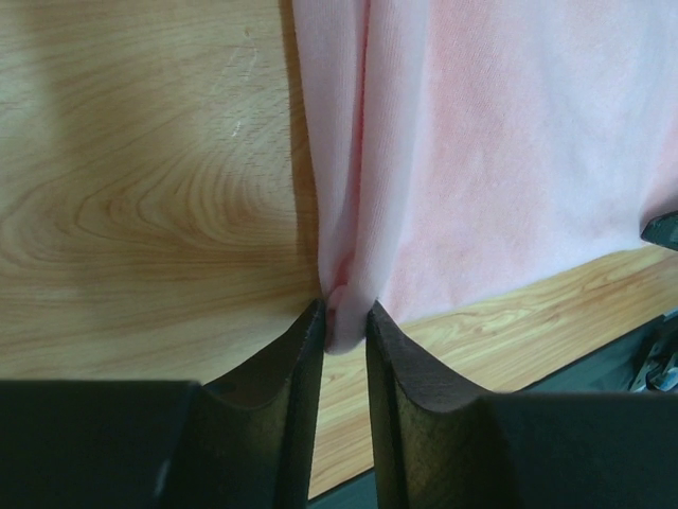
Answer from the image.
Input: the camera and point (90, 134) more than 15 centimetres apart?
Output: No
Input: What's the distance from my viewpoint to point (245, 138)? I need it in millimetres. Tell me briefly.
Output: The camera is separated from point (245, 138) by 111 millimetres.
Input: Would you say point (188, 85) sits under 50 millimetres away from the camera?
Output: No
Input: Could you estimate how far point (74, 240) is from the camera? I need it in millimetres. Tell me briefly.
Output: Looking through the camera, point (74, 240) is about 100 millimetres away.
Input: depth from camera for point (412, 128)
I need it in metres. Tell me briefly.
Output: Along the camera's viewing axis, point (412, 128) is 0.126 metres out.
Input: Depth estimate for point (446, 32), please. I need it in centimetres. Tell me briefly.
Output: From the viewpoint of this photo, point (446, 32) is 12.2 centimetres away.
